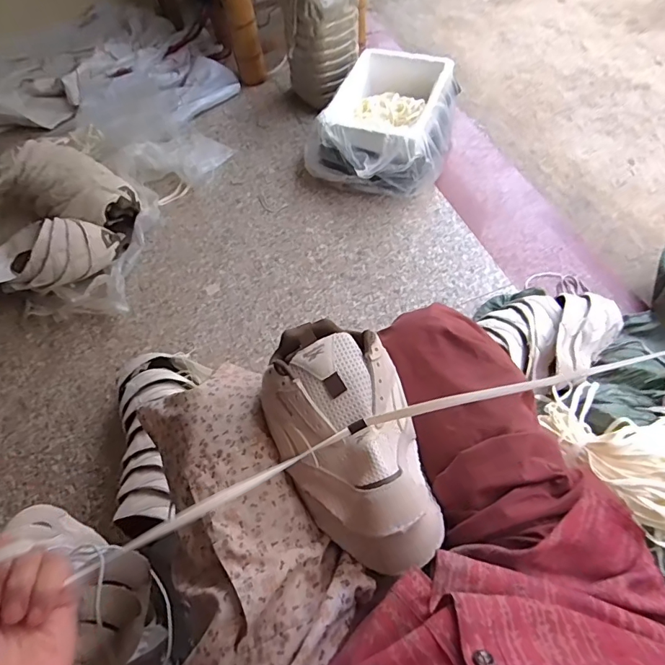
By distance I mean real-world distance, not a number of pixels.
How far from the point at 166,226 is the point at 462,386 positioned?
96.5cm

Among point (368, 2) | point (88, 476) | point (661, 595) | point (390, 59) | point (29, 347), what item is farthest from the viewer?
point (368, 2)

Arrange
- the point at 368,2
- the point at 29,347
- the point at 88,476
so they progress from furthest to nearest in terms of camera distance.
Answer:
1. the point at 368,2
2. the point at 29,347
3. the point at 88,476

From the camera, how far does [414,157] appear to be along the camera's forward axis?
1.012m

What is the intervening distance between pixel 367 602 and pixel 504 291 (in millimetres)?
778

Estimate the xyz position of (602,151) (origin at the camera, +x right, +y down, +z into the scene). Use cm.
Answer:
(76.7, -51.3, 126.4)

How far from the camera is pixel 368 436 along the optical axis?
38.1 centimetres

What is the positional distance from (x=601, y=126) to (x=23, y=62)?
1.984 meters

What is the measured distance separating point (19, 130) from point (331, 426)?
59.90 inches

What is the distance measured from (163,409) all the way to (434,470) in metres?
0.282

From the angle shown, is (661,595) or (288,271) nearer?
(661,595)

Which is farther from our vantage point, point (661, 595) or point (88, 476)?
point (88, 476)

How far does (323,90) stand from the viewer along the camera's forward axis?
1304 millimetres

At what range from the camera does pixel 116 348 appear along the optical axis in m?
0.982

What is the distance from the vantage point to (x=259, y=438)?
417 mm

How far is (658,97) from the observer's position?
146.7 cm

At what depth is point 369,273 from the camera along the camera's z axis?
3.388 ft

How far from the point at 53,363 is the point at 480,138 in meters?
1.224

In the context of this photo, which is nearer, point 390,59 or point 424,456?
point 424,456

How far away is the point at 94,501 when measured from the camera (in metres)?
0.802

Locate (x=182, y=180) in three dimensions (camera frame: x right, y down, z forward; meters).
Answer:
(-0.409, -0.413, 1.211)

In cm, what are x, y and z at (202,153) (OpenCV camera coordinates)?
(-35.9, -49.2, 122.5)

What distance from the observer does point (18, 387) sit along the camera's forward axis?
0.940 m
